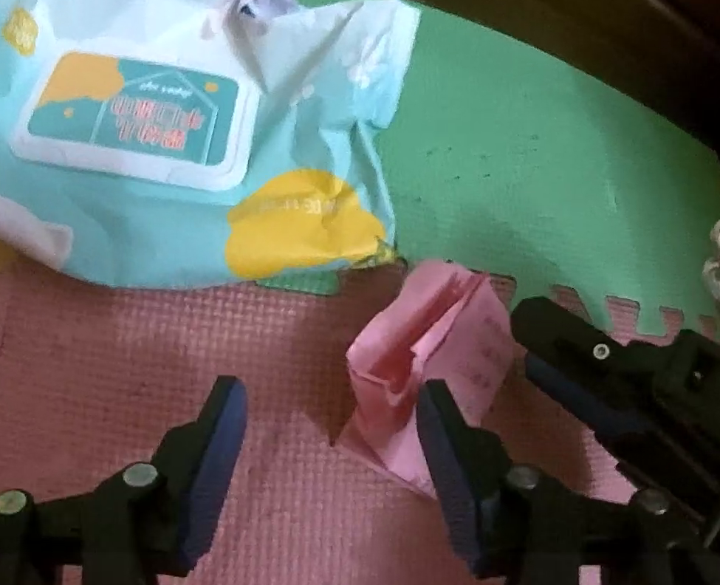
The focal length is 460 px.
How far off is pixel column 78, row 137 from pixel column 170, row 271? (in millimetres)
64 mm

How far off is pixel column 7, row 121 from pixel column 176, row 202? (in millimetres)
79 mm

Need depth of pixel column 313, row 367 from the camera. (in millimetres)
168 mm

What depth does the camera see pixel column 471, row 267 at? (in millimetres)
204 mm

